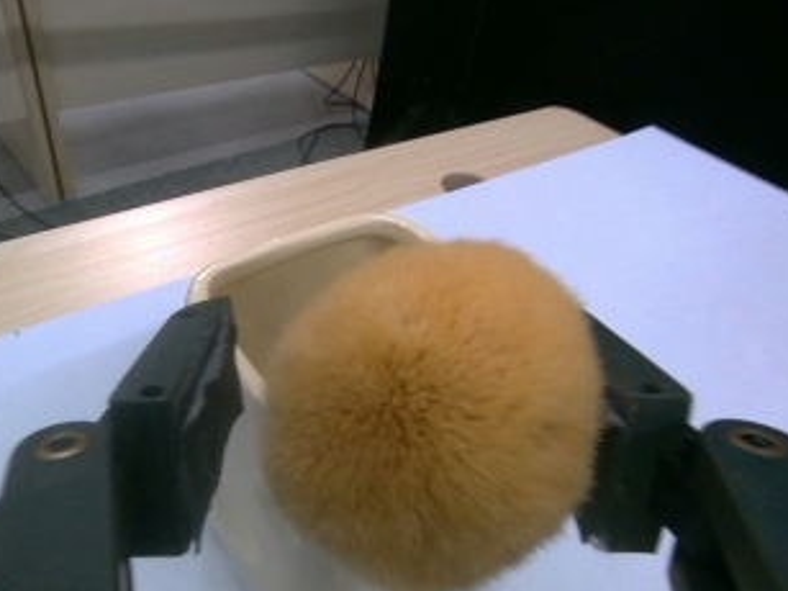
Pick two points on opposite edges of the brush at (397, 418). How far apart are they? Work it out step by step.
True size ≈ 3.3 cm
Endpoints: (268, 418), (599, 418)
Size in the image = 599 - 268 = 331 px
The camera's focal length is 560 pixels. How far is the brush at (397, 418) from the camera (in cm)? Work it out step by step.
Distance from the camera = focal length · true size / size in the image = 560 · 3.3 / 331 = 5.6 cm
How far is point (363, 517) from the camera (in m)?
0.055
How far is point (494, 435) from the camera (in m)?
0.053
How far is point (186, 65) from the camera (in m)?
1.439
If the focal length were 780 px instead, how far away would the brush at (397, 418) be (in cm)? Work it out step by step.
Distance from the camera = focal length · true size / size in the image = 780 · 3.3 / 331 = 7.8 cm
